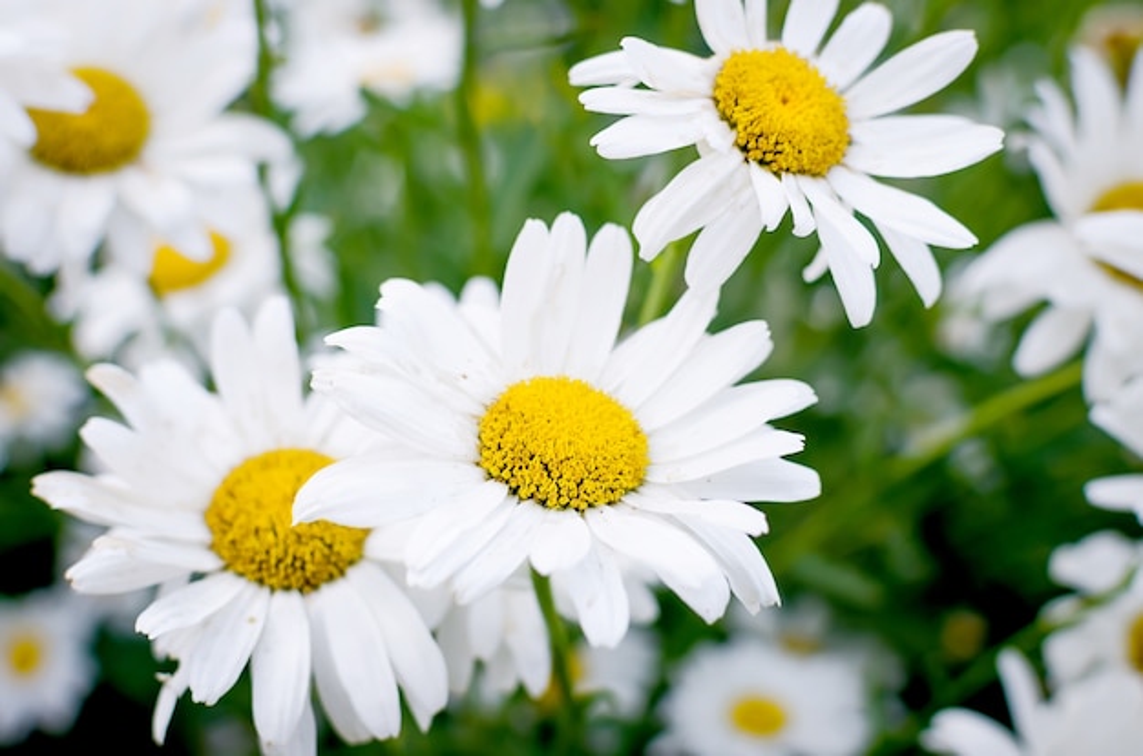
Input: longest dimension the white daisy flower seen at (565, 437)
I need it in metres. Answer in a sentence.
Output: The object referred to as the white daisy flower seen at (565, 437) is roughly 0.058 meters long.
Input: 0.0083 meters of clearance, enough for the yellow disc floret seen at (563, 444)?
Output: No
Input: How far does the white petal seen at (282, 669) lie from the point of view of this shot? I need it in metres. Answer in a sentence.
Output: The white petal seen at (282, 669) lies at roughly 0.211 meters from the camera.
